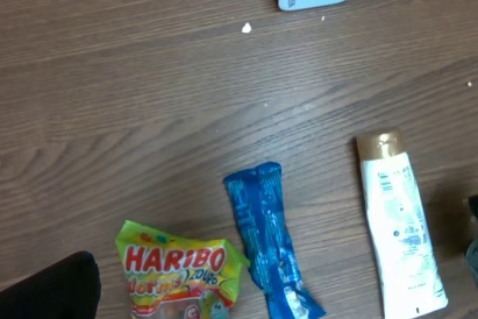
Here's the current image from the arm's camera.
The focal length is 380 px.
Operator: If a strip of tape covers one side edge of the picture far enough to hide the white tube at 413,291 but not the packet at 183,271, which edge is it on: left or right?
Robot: Right.
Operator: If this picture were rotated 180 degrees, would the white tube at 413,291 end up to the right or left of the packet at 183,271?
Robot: Left.
